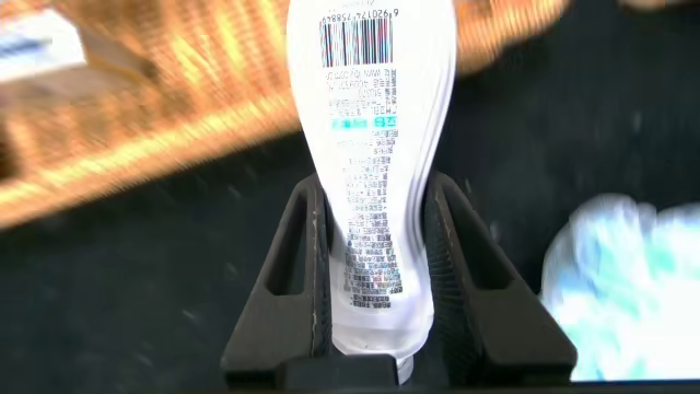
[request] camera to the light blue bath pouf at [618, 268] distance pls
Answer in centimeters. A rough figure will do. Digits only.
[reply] 17
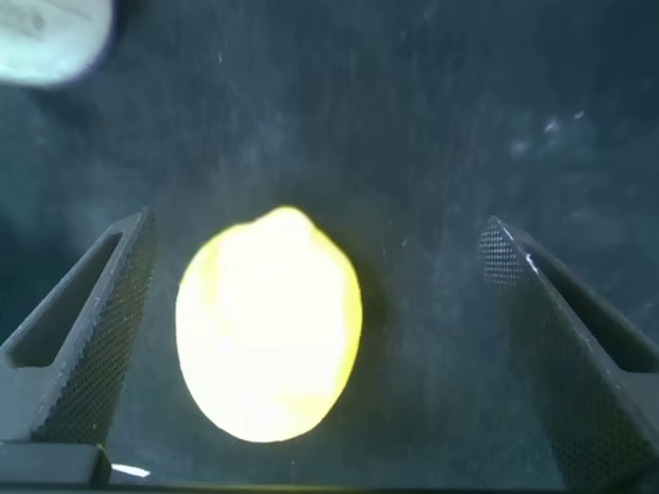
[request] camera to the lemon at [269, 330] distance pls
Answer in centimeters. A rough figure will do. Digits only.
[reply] 14
